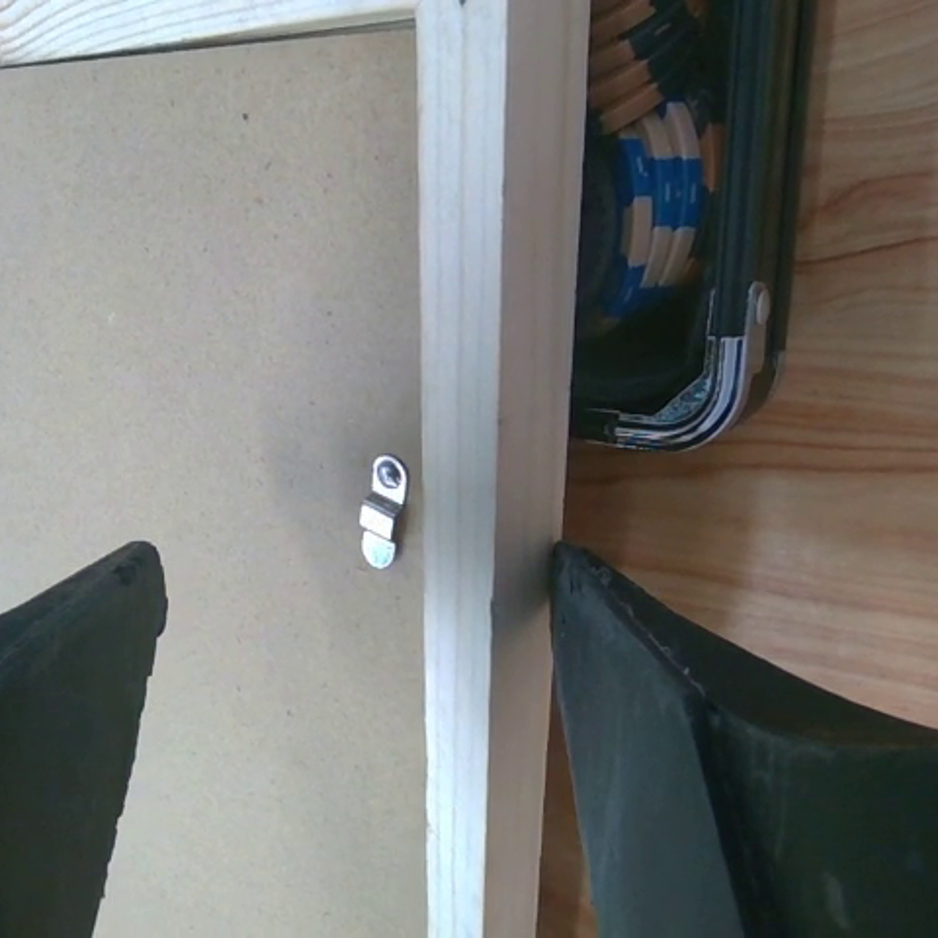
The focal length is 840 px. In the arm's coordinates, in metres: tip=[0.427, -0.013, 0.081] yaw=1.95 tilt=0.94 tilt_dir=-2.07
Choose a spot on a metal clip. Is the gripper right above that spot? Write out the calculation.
Metal clip: at (389, 477)
Where the gripper would land: (396, 547)
Offset right in the image ≈ -0.001 m
Offset up in the image ≈ 0.013 m
Image right, in the arm's axes = (cos(yaw), sin(yaw)) = (cos(1.95), sin(1.95)) = (-0.370, 0.929)
Image up, in the arm's axes = (-sin(yaw), cos(yaw)) = (-0.929, -0.370)
Move = offset right × image right + offset up × image up = -0.001 × (-0.370, 0.929) + 0.013 × (-0.929, -0.370) = (-0.012, -0.006) m
Target = tip + move = (0.427, -0.013) + (-0.012, -0.006) = (0.415, -0.019) m
Length of the move = √((-0.012)² + (-0.006)²) = 0.013 m
Lined up (within 0.02 m)? 0.013 < 0.02, so yes
